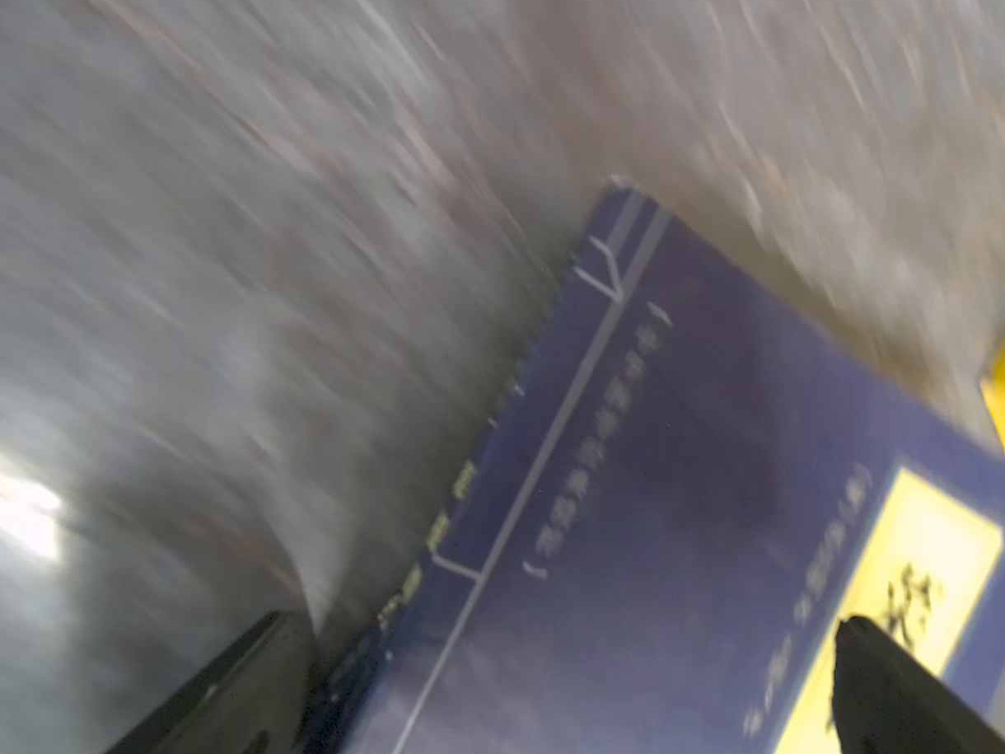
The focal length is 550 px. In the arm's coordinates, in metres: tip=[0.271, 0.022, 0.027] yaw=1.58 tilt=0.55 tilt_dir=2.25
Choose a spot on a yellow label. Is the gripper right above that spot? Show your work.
Yellow label: at (929, 558)
Going straight down, the gripper lands at: (512, 585)
Error right in the image ≈ 0.089 m
Error up in the image ≈ -0.001 m
Image right, in the arm's axes = (cos(yaw), sin(yaw)) = (cos(1.58), sin(1.58)) = (-0.009, 1.000)
Image up, in the arm's axes = (-sin(yaw), cos(yaw)) = (-1.000, -0.009)
Move = error right * image right + error up * image up = 0.089 * (-0.009, 1.000) + (-0.001) * (-1.000, -0.009) = (0.000, 0.089) m
New position = tip + move = (0.271, 0.022) + (0.000, 0.089) = (0.271, 0.111) m
Distance to move = sqrt(0.000^2 + 0.089^2) = 0.089 m
Lined up (within 0.02 m)? 0.089 >= 0.02, so no
